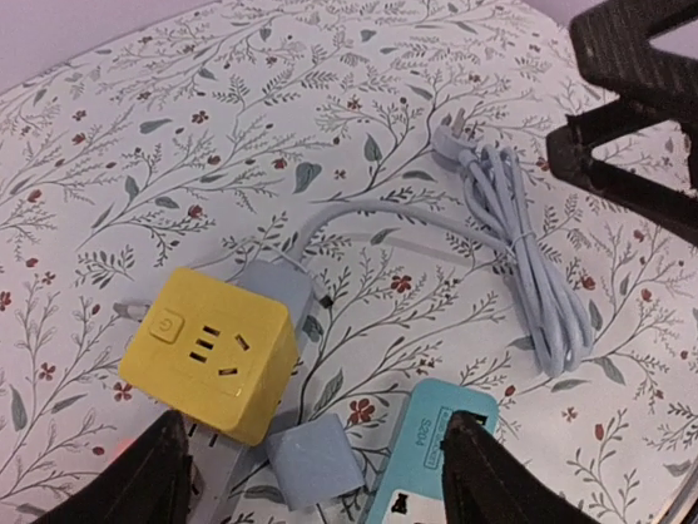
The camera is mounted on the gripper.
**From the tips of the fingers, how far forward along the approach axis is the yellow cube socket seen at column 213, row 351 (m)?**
For the fingertips to be even with the yellow cube socket seen at column 213, row 351, the arm must advance 0.064 metres.

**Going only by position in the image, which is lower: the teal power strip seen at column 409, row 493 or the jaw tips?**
The teal power strip seen at column 409, row 493 is lower in the image.

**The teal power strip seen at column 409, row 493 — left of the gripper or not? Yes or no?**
no

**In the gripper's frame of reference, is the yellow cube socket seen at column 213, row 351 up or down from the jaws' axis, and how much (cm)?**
For the arm to point straight at the yellow cube socket seen at column 213, row 351, its up/down shift in the gripper's frame is 3.2 centimetres down.

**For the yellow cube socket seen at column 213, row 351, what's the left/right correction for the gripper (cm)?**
For the fingers to line up with the yellow cube socket seen at column 213, row 351, the hand should shift 4.2 centimetres left.

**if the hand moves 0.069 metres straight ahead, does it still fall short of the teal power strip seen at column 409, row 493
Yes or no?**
no

